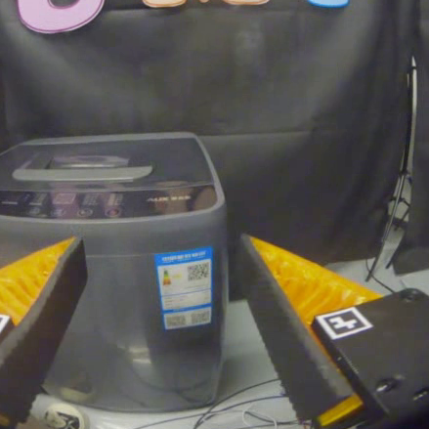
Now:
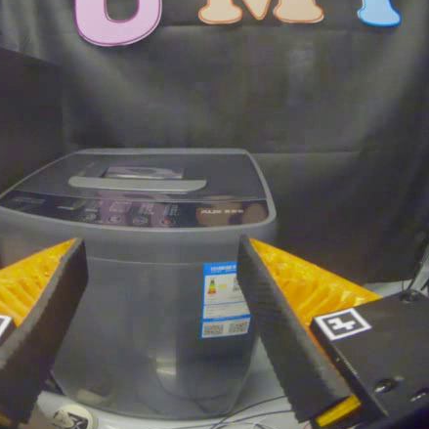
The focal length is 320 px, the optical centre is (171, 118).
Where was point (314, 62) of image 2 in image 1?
[260, 43]
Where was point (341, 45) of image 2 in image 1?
[288, 26]
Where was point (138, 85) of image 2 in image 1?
[81, 72]
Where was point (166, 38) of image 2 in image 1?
[110, 23]
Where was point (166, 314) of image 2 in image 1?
[127, 307]
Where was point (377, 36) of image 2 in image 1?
[325, 17]
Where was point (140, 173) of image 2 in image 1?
[88, 162]
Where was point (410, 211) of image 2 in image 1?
[365, 189]
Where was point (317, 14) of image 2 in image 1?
out of view
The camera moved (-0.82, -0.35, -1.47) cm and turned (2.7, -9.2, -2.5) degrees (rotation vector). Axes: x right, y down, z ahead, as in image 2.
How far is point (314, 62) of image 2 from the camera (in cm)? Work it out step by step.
Same point in image 1: (260, 43)
Lens distortion: too large to triangulate
Estimated depth ~ 76.4 cm
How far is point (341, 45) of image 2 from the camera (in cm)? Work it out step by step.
Same point in image 1: (288, 26)
Lens distortion: too large to triangulate
Estimated depth ~ 74.9 cm
